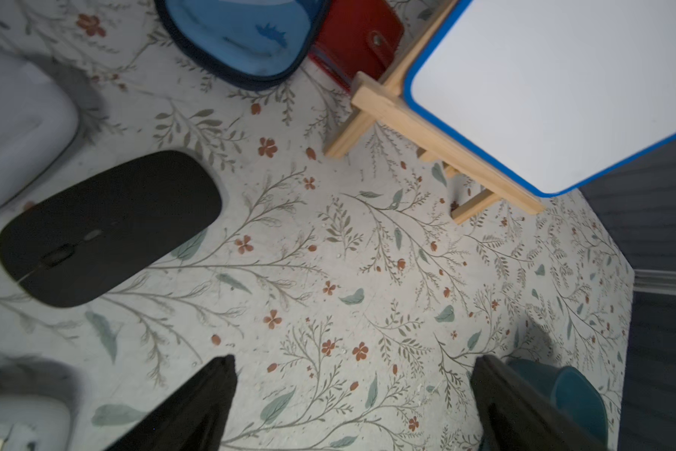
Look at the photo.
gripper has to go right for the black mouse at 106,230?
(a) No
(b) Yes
(a)
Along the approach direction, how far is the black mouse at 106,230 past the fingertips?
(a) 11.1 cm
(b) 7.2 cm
(b)
